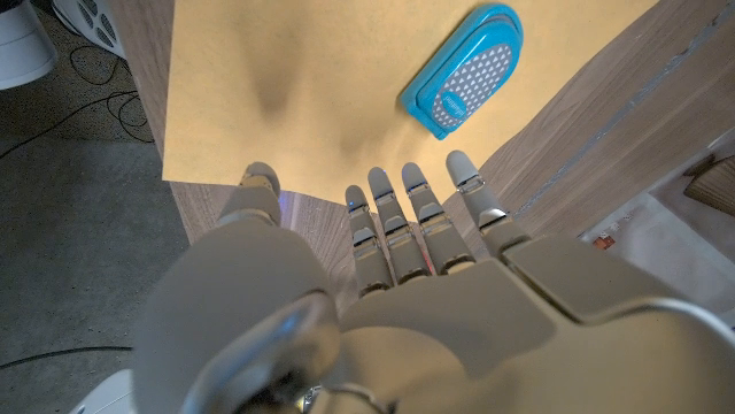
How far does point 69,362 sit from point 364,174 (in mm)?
921

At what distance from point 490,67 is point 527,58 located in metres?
0.067

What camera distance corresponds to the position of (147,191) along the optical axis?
932 millimetres

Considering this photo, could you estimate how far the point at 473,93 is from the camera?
19.2 cm

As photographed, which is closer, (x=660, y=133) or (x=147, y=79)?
(x=147, y=79)

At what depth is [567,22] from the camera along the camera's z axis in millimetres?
202

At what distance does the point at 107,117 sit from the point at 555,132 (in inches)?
51.81

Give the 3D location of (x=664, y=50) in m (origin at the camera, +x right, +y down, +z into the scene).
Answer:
(0.291, -0.144, 0.246)

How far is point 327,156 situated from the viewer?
242mm

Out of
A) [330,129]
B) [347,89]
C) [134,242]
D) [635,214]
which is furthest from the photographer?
[134,242]

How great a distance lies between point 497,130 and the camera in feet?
0.887

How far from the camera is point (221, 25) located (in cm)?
15.2

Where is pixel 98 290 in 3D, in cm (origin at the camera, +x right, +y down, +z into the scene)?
(-76.3, 20.4, 74.0)

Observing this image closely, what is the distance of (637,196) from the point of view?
0.478 meters

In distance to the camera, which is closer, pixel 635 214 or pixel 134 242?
pixel 635 214

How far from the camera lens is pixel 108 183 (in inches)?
35.69

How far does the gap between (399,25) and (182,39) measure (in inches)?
5.38

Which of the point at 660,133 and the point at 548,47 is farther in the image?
the point at 660,133

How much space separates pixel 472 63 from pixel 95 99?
4.041 ft

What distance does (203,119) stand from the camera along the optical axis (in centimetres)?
18.9

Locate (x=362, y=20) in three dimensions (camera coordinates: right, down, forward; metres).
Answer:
(0.000, -0.116, 0.167)

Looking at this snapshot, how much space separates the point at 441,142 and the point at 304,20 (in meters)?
0.162

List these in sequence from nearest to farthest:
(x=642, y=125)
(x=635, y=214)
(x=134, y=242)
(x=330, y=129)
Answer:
(x=330, y=129) → (x=642, y=125) → (x=635, y=214) → (x=134, y=242)
